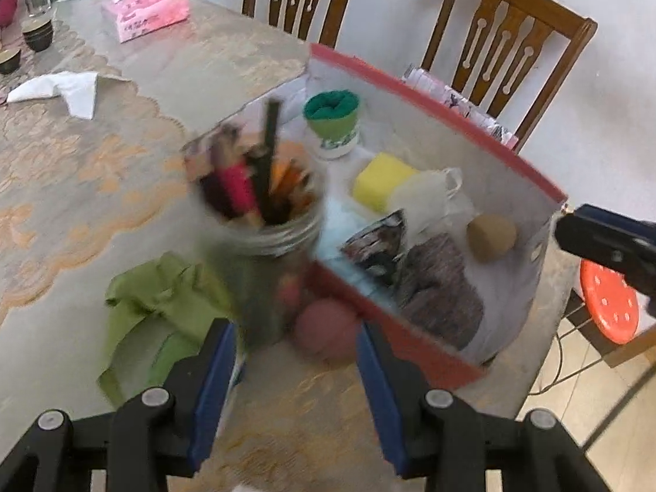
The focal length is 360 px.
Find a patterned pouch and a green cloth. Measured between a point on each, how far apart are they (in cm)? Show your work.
Patterned pouch: pixel (379, 241), depth ≈ 22.7 cm
Green cloth: pixel (156, 306), depth ≈ 23.1 cm
Gap in the image plane ≈ 15.6 cm
Depth gap = 23.1 - 22.7 = 0.4 cm
Total distance = √(gap in the image plane² + depth gap²) = √(15.6² + 0.4²) = 15.6 cm
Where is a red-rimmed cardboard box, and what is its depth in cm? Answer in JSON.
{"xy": [429, 105], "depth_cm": 27.5}
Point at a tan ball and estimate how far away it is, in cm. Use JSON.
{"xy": [491, 236], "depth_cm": 26.2}
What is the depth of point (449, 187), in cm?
25.4
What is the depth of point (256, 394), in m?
0.22
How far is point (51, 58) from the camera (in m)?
0.45
